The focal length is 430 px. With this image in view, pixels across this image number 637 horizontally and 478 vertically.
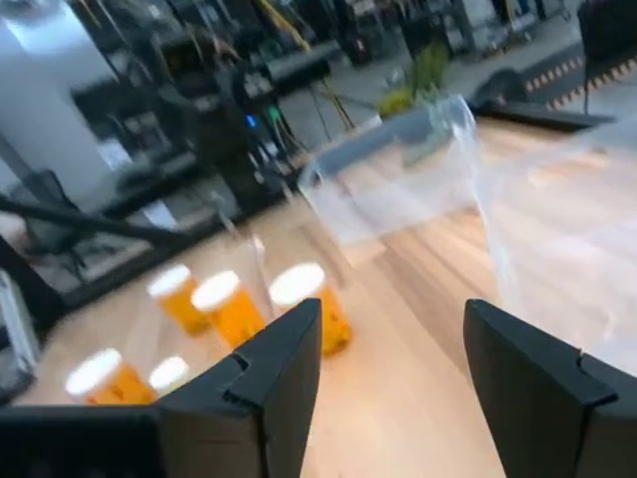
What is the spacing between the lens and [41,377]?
572 mm

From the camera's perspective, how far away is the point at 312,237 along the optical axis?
1.837 feet

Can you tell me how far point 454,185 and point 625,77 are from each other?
3.041m

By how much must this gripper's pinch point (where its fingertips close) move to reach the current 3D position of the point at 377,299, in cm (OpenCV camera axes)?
(3.3, 3.5, 28.0)

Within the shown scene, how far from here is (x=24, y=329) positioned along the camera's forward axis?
2.148ft

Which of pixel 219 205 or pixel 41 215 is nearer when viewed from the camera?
pixel 41 215

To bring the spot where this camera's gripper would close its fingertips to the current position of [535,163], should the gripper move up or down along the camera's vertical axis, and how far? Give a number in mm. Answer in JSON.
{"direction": "up", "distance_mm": 75}

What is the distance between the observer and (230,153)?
0.691 meters

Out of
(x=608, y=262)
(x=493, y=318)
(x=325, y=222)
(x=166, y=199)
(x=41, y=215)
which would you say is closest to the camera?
(x=493, y=318)

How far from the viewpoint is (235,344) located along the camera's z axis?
16.20 inches

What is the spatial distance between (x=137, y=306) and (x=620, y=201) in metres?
0.601

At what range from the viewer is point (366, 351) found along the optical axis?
1.109ft

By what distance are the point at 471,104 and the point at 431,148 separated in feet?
0.371

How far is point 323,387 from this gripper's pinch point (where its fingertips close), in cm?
24.1

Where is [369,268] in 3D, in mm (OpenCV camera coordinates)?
(53, 30, 435)

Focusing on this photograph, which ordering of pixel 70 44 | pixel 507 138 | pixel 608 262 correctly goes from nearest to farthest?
pixel 608 262, pixel 507 138, pixel 70 44

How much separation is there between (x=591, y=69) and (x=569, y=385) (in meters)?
3.650

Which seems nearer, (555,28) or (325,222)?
(325,222)

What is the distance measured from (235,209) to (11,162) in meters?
4.309

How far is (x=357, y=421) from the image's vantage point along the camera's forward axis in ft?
0.940

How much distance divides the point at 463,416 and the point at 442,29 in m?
4.606

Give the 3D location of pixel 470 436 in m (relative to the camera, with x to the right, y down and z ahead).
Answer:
(0.089, 0.115, 0.242)

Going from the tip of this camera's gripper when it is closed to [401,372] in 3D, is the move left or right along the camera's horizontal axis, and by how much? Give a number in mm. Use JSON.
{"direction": "right", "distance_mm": 38}

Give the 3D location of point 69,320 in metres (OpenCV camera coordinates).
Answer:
(-0.382, 0.126, 0.701)

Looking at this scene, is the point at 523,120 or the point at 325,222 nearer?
the point at 325,222

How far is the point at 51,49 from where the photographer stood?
12.765ft

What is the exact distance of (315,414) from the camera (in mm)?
309
